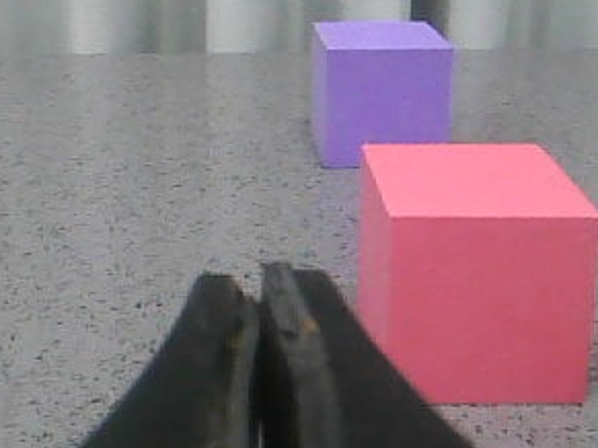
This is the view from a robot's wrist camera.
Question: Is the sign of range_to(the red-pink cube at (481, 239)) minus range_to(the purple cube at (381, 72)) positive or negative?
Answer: negative

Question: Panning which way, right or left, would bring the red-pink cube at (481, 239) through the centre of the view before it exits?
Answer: right

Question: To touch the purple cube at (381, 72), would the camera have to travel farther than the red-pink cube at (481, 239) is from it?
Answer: yes

